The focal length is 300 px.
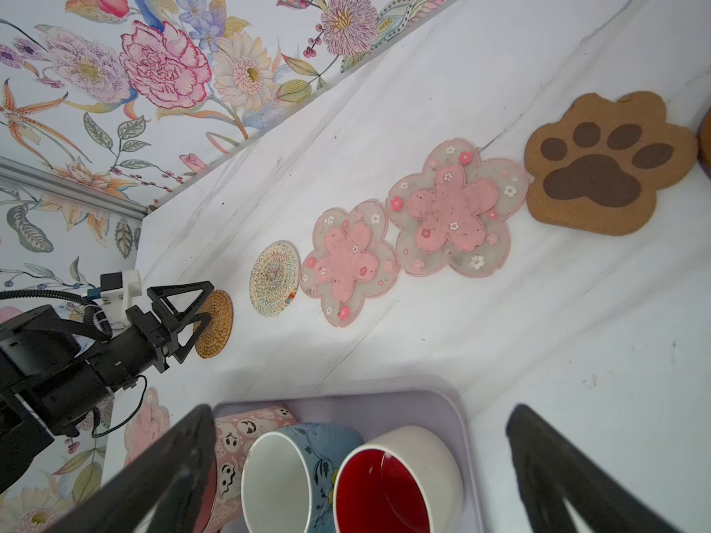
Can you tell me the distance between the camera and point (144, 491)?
6.8 cm

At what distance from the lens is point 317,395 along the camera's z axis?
0.376 metres

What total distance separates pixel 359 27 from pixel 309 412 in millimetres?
520

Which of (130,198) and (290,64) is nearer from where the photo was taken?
(290,64)

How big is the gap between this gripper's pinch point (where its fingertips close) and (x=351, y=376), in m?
0.268

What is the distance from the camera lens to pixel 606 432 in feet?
0.742

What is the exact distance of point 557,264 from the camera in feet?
0.862

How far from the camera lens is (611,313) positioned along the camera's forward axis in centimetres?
23.7

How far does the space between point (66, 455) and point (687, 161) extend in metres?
1.044

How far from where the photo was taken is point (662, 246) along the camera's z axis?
22.7 cm

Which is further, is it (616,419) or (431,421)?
(431,421)

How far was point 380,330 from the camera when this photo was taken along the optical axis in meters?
0.346

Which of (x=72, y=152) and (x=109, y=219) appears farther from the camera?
(x=109, y=219)

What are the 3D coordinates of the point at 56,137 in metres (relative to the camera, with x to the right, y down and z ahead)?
(-0.596, -0.243, 0.588)

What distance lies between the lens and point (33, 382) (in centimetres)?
32.3

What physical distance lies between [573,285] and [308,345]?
299mm

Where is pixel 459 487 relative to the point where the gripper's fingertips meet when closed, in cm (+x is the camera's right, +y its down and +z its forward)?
(8.7, 12.6, 16.0)

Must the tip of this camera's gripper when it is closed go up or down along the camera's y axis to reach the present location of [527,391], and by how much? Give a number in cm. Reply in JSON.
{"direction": "down", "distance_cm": 5.3}

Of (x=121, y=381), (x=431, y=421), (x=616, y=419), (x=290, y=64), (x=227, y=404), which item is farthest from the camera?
(x=290, y=64)

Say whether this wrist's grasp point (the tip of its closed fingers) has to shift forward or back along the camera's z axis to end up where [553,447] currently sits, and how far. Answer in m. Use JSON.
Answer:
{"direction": "back", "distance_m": 0.021}

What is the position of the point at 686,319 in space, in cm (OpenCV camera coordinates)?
(23.8, 3.5, 21.3)

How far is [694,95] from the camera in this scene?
23.2 centimetres

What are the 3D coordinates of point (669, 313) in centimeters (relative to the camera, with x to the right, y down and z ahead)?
(23.1, 3.2, 21.9)

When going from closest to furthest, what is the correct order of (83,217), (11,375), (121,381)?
(11,375) < (121,381) < (83,217)

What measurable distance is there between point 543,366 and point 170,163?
78.3cm

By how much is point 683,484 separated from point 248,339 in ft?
1.524

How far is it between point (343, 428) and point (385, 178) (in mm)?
277
